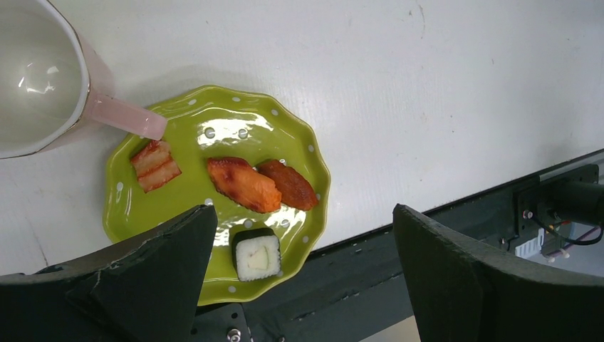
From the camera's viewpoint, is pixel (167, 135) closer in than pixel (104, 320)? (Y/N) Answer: N
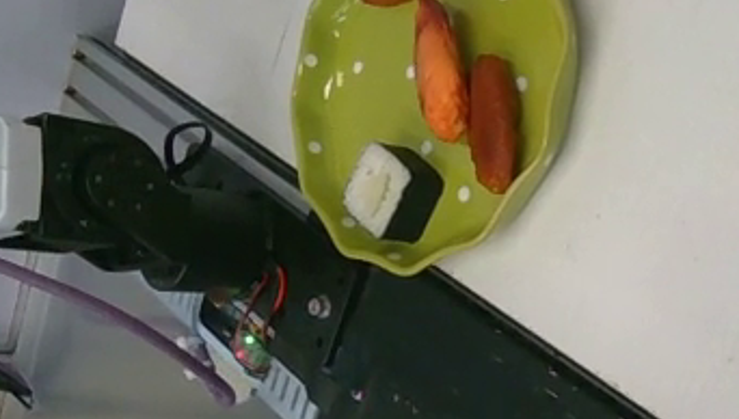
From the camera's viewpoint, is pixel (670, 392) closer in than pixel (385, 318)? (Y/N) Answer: Y
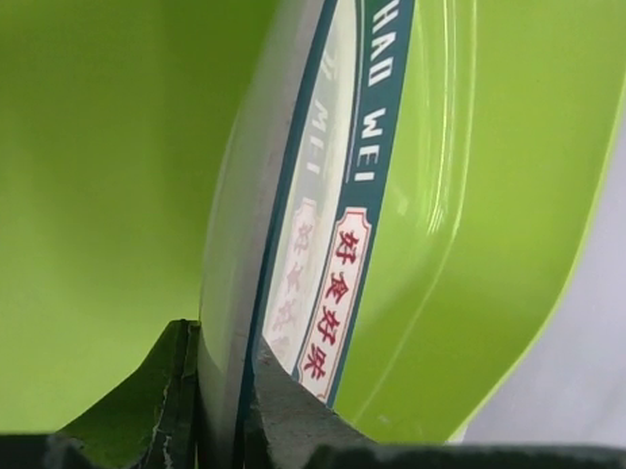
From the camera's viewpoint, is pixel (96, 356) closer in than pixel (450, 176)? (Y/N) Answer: Y
